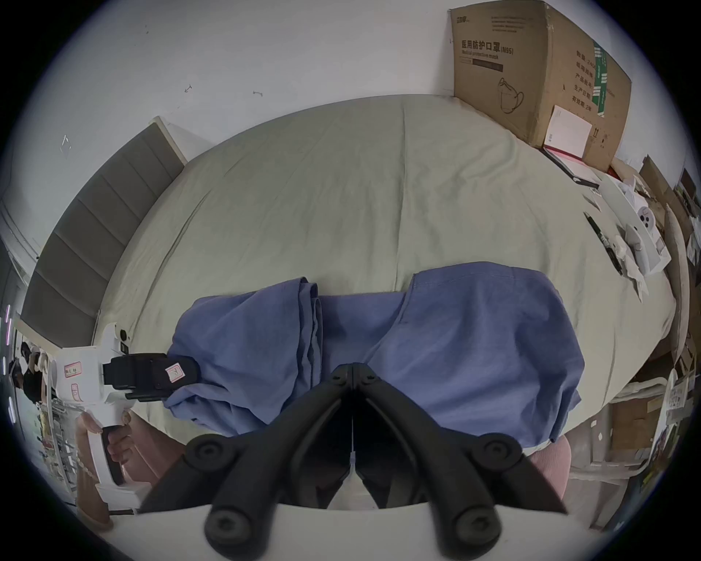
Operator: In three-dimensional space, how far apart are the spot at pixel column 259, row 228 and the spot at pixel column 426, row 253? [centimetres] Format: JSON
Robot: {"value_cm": 25.2}
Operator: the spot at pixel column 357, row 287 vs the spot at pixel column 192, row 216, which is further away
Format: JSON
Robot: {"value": "spot at pixel column 192, row 216"}
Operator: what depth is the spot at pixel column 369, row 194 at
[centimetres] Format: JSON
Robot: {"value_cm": 29.5}
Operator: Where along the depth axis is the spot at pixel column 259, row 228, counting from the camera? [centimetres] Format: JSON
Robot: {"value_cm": 30.6}
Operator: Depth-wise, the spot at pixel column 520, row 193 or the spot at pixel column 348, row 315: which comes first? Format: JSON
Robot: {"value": "spot at pixel column 348, row 315"}
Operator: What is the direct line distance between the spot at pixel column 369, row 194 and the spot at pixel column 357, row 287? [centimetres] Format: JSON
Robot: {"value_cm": 15.7}
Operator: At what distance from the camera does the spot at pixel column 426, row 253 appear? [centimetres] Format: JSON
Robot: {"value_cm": 22.6}
